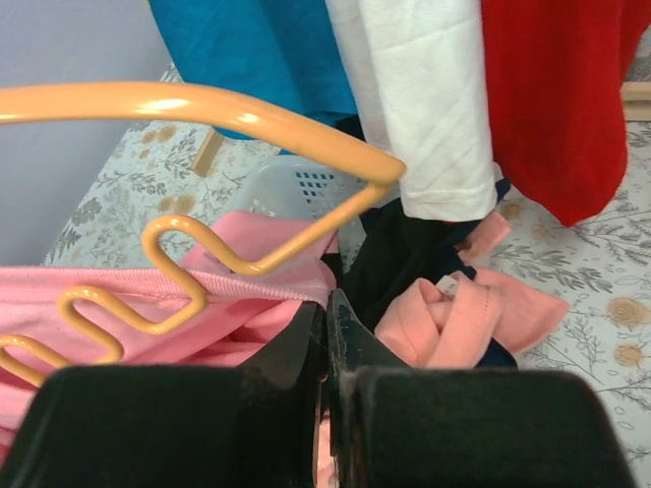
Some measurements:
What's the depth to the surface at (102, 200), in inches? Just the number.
27.4
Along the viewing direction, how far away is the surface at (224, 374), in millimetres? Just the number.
35
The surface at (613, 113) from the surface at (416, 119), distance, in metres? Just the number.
0.129
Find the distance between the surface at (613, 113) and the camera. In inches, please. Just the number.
8.8
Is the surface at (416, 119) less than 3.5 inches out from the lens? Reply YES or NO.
NO
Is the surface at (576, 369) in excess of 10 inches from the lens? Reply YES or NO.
YES
